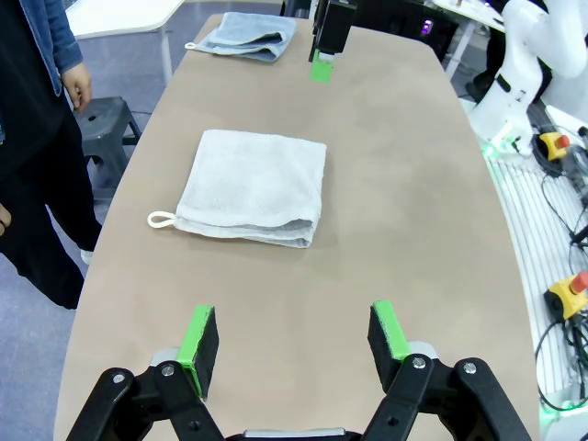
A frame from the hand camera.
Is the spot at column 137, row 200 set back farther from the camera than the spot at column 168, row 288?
Yes.
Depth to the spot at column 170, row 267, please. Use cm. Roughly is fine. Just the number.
37
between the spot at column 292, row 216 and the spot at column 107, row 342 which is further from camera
spot at column 292, row 216
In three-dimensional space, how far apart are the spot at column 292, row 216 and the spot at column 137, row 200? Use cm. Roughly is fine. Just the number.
21
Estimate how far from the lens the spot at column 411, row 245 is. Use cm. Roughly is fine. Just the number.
43
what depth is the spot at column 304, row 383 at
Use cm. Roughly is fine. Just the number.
32
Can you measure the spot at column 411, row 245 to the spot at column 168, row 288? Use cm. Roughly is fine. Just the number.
31
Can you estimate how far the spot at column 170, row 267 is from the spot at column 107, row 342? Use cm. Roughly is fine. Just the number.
12
